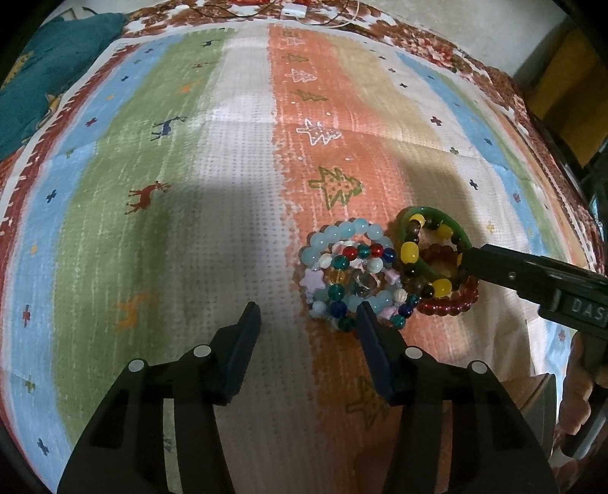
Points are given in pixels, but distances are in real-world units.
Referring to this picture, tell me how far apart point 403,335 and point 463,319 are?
64 millimetres

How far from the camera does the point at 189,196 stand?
0.473 ft

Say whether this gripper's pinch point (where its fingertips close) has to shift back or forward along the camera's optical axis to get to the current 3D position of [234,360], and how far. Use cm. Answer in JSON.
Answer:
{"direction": "back", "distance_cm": 5.8}

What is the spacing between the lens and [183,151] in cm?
15.8

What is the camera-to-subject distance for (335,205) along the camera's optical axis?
0.167 meters

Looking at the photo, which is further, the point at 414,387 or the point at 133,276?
the point at 133,276

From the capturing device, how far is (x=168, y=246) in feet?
0.420

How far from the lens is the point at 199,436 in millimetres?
38

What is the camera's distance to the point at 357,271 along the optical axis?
14.2cm

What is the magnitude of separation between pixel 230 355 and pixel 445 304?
0.493ft

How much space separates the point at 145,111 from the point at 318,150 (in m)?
0.193

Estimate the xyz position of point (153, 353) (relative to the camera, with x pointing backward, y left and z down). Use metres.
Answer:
(-0.101, 0.087, 0.058)

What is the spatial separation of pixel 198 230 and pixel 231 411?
0.361 ft

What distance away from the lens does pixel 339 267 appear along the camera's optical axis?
0.139 metres

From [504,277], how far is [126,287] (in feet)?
0.756

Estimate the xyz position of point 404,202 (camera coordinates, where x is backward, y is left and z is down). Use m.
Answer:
(-0.185, -0.082, -0.041)

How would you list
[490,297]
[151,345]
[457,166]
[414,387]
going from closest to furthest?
1. [414,387]
2. [151,345]
3. [490,297]
4. [457,166]

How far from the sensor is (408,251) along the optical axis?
139 mm

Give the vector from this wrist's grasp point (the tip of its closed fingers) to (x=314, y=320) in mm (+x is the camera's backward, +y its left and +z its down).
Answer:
(0, -4, 6)

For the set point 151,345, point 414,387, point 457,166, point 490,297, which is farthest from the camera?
point 457,166

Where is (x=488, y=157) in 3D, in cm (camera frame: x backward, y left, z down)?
(-27.4, -29.4, -15.3)

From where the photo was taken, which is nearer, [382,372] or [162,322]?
[382,372]

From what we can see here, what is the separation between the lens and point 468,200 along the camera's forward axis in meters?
0.213

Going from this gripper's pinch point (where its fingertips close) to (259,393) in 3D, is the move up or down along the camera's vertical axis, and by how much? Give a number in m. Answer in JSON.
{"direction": "down", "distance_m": 0.042}

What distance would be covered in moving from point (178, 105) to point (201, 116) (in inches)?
1.71

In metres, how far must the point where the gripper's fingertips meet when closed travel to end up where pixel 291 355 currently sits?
0.027
